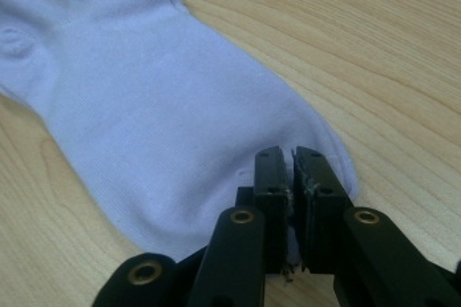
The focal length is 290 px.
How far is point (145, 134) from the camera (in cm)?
10.2
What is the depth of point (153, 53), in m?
0.12
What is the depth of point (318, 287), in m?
0.10
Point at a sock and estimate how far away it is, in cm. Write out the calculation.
Pixel: (160, 105)
Endpoints: (84, 181), (225, 40)
Size in the image = √((225 − 84)² + (181 − 40)²) = 199 px
Real size ≈ 7.8 cm
Distance from the camera = focal length × real size ÷ size in the image = 290 × 7.8 ÷ 199 = 11.4 cm
